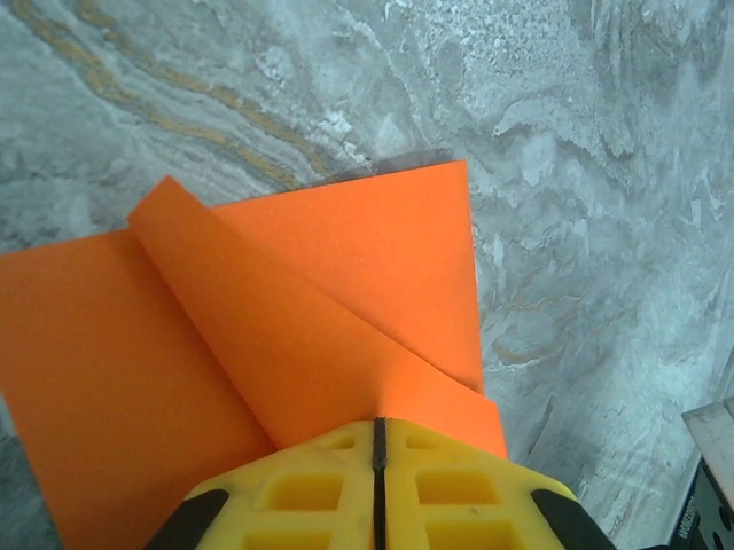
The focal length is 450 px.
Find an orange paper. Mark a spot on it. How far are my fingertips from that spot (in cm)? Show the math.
Where the fingertips would meet: pixel (378, 444), depth ≈ 9.3 cm
Orange paper: pixel (181, 344), depth ≈ 6.8 cm
Ahead = object depth − fingertip depth = 6.8 − 9.3 = -2.5 cm
Right of the fingertips ≈ -3.0 cm
Down from the fingertips ≈ -2.5 cm
Distance = √(ahead² + right² + down²) = √((-2.5)² + (-3.0)² + (-2.5)²) = 4.6 cm
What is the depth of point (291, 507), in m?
0.069
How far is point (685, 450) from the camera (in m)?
0.347
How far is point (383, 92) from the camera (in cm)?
9.4
